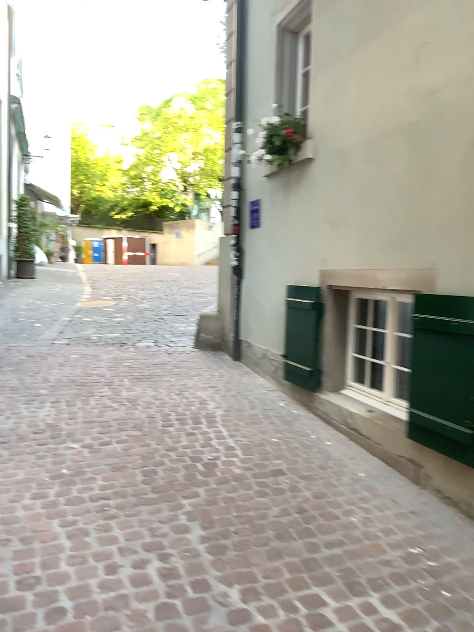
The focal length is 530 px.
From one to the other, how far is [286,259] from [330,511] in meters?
2.66

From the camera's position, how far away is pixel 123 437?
3559 mm

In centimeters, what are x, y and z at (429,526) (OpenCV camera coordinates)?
(94, 105, 256)

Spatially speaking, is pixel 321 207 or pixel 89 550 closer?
pixel 89 550

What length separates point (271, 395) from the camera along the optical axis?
4.68 m

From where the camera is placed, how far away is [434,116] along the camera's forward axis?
2928mm

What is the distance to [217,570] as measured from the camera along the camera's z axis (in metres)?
2.16

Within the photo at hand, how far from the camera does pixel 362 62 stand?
3.60 m

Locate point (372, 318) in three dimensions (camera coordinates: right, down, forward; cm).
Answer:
(106, 7, 407)

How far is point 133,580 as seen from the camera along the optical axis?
208 cm

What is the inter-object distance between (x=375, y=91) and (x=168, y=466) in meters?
2.73

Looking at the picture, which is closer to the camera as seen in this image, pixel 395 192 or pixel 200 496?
pixel 200 496

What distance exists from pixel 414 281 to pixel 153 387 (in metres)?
2.56

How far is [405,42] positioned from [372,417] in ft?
7.78

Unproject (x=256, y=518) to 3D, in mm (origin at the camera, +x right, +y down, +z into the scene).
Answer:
(101, 1021, 2570)

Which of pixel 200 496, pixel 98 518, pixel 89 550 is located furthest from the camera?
pixel 200 496

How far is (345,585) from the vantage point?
82.4 inches

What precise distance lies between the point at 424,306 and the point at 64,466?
225 cm

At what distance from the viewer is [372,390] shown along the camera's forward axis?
13.1ft

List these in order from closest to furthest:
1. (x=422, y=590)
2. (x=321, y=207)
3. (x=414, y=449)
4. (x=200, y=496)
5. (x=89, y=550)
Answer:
(x=422, y=590) → (x=89, y=550) → (x=200, y=496) → (x=414, y=449) → (x=321, y=207)

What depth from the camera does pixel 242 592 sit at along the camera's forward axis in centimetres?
202

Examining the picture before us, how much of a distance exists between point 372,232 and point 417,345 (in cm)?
96

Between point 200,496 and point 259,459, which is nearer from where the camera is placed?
point 200,496
